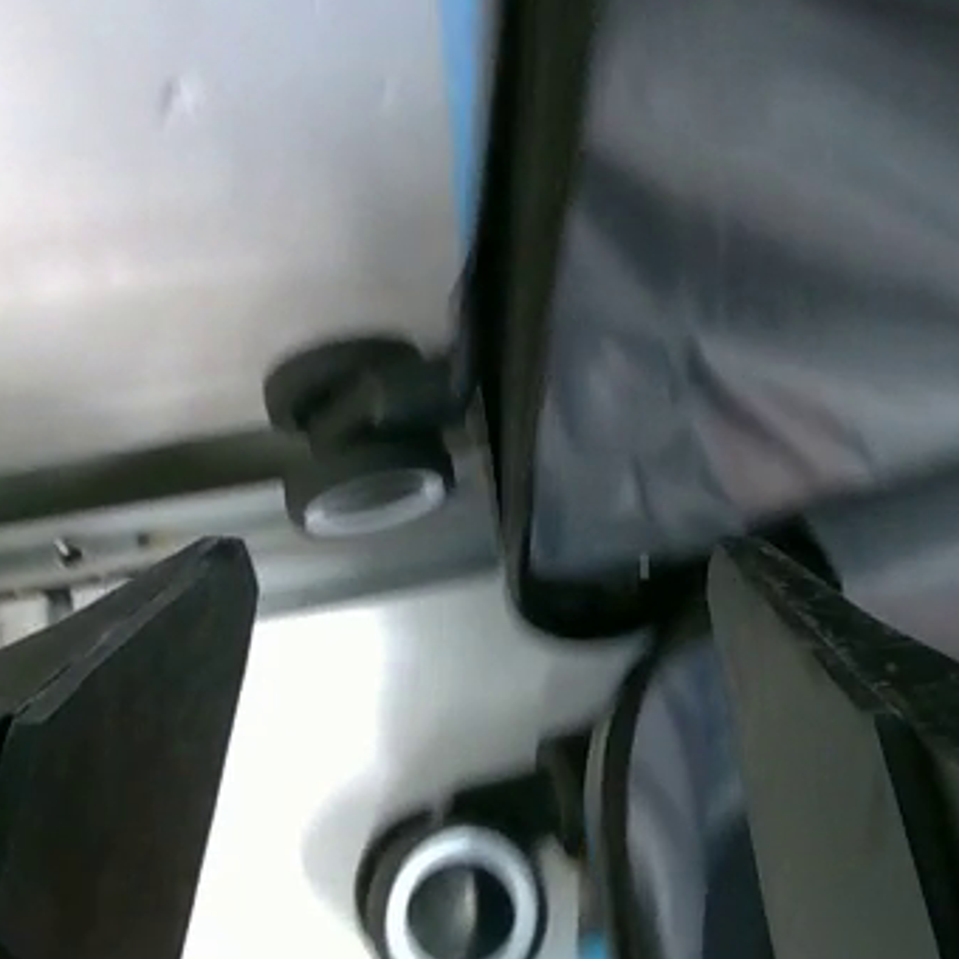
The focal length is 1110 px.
The side offset from the fingertips to the black caster wheel seen at [449, 887] works out to 16 mm to the left.
The range from the camera to the black caster wheel seen at [449, 887] is 345 mm.
